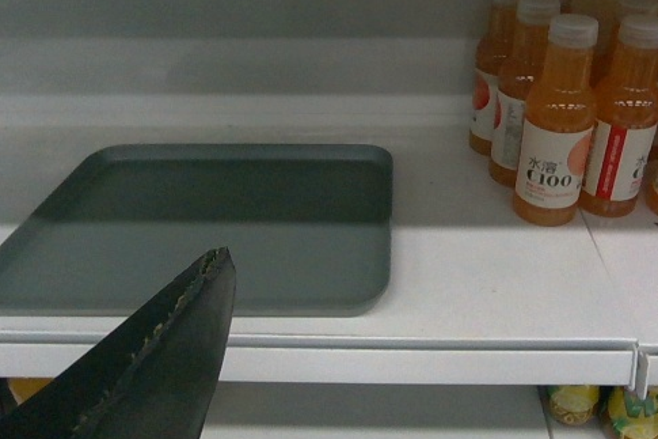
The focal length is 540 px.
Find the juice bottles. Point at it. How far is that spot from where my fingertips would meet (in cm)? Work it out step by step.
Where the fingertips would meet: pixel (443, 263), depth ≈ 10.1 cm
Juice bottles: pixel (601, 139), depth ≈ 49.7 cm
Ahead = object depth - fingertip depth = 49.7 - 10.1 = 39.6 cm
Right of the fingertips ≈ 18.0 cm
Down from the fingertips ≈ -2.4 cm
Total distance = √(ahead² + right² + down²) = √(39.6² + 18.0² + (-2.4)²) = 43.6 cm
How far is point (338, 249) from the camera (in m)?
0.487
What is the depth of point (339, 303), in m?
0.425
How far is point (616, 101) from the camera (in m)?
0.482
